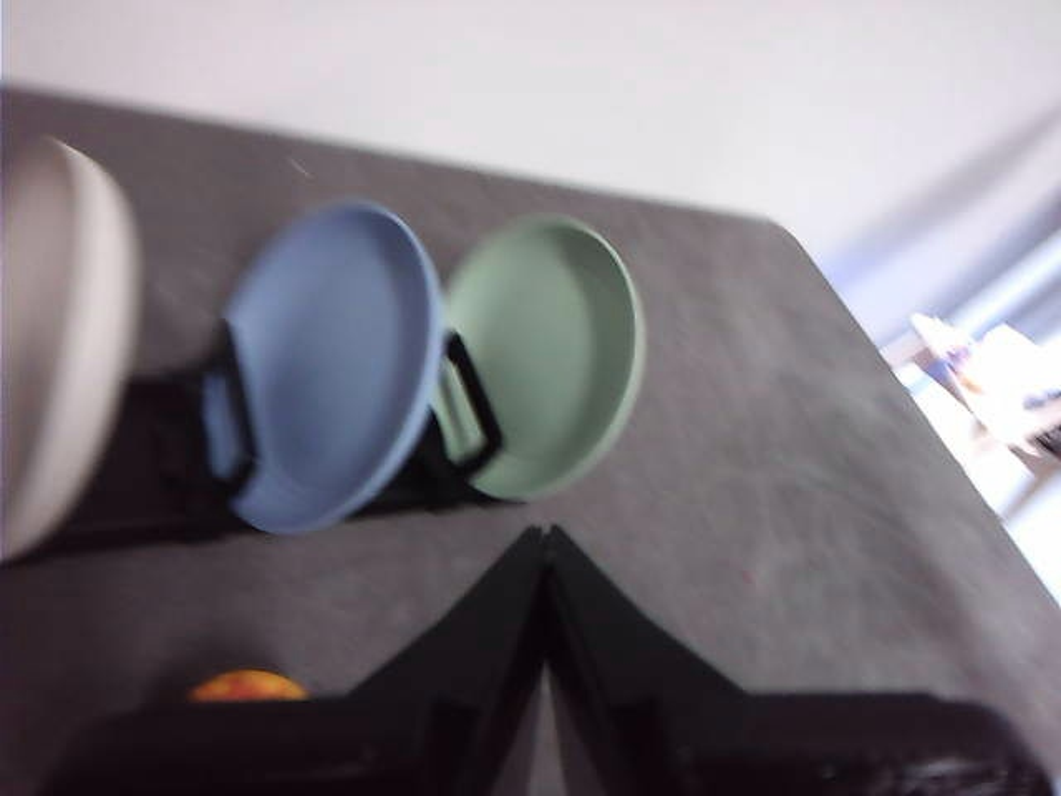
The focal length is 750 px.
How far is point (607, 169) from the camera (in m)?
0.918
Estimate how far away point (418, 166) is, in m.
0.785
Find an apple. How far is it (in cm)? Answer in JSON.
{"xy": [246, 684], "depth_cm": 37.2}
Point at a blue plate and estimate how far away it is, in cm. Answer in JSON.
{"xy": [324, 367], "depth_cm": 46.8}
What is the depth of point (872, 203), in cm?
121.7
